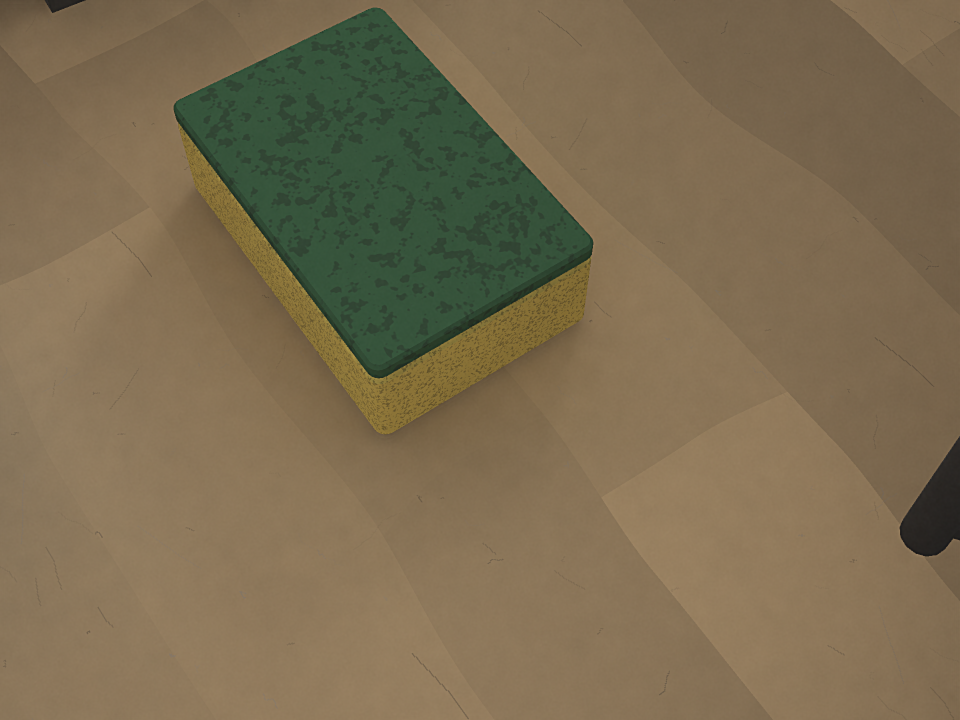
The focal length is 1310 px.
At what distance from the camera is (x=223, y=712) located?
325 millimetres

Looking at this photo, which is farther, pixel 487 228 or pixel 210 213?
pixel 210 213

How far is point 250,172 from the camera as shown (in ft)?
1.202

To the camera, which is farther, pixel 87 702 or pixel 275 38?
pixel 275 38

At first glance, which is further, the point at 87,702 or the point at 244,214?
the point at 244,214

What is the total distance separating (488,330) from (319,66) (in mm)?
99

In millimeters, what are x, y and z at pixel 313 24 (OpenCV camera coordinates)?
(-57, -115, 448)

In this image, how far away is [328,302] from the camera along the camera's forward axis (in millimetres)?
344

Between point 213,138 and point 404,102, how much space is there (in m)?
0.056

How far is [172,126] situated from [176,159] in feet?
0.046

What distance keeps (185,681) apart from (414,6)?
24.3 centimetres

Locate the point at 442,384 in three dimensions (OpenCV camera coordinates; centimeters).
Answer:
(-1.0, 0.7, 36.1)

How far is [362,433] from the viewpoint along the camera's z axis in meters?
0.366

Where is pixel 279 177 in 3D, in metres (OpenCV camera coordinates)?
(-0.056, -0.051, 0.365)

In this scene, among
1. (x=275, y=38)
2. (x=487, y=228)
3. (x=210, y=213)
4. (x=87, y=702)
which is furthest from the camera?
(x=275, y=38)

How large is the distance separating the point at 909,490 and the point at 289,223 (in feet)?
0.605

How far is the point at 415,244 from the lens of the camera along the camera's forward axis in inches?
13.93

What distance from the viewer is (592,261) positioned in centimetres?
39.8

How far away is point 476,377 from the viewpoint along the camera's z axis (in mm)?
371

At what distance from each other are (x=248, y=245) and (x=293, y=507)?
8.1 centimetres

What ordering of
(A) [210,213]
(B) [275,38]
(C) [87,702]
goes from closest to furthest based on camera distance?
(C) [87,702] < (A) [210,213] < (B) [275,38]

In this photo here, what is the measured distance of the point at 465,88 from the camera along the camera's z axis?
434mm

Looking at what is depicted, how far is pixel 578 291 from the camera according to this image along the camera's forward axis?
369 mm
